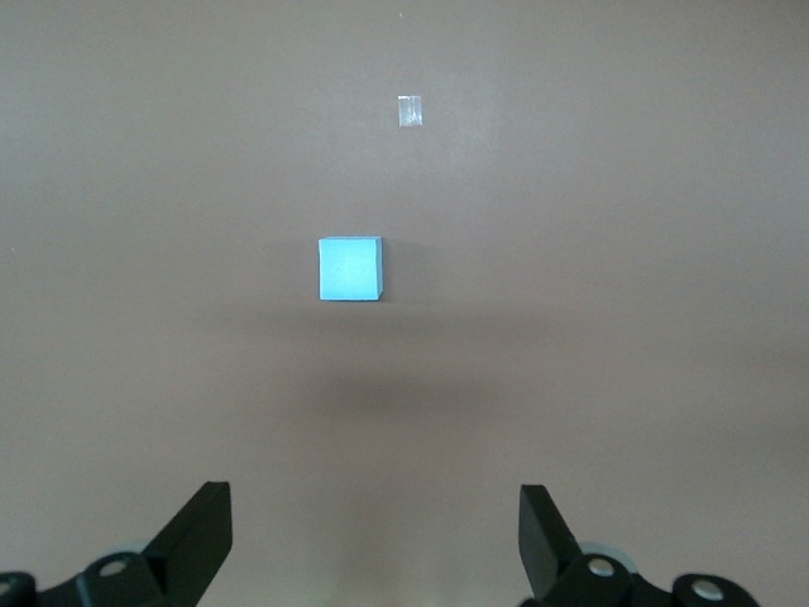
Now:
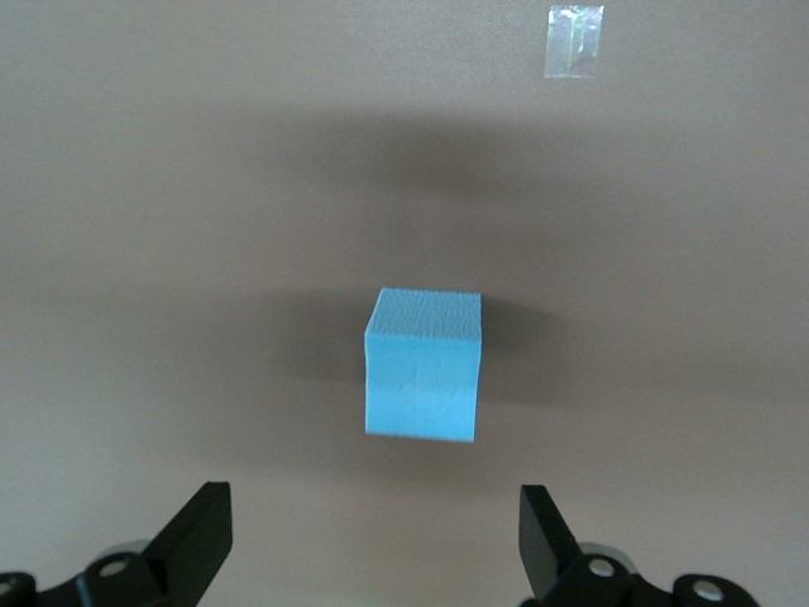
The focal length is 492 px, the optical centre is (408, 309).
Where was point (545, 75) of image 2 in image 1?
[400, 124]
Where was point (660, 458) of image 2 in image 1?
[499, 338]
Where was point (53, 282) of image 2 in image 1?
[136, 249]
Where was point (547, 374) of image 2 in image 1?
[424, 286]
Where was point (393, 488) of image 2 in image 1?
[341, 380]
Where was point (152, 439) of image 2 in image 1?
[182, 358]
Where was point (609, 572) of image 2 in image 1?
on the gripper
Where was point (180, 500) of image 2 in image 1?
[196, 408]
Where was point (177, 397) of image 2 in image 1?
[203, 323]
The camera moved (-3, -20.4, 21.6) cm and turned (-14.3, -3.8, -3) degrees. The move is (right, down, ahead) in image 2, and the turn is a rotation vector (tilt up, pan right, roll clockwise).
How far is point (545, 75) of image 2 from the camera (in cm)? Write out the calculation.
In image 1: (400, 124)
Lens distortion: small
Without the rotation = (400, 124) rotated by (14.3, 3.8, 3) degrees = (449, -34)
Shift in y = -34 - 75 = -109 px
Pixels from centre = -34 - 309 = -343 px
Depth = (focal length × move down - pixels from centre × move ahead) / shift = (492 × (-20.4) - (-343) × 21.6) / (-109) = (-10036.8 - (-7408.8)) / (-109) = -2628 / (-109) = 24.1 cm
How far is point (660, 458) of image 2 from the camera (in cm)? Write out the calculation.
In image 1: (499, 338)
Lens distortion: small
Without the rotation = (499, 338) rotated by (14.3, 3.8, 3) degrees = (537, 219)
Shift in y = 219 - 458 = -239 px
Pixels from centre = 219 - 309 = -90 px
Depth = (focal length × move down - pixels from centre × move ahead) / shift = (492 × (-20.4) - (-90) × 21.6) / (-239) = (-10036.8 - (-1944)) / (-239) = -8092.8 / (-239) = 33.9 cm
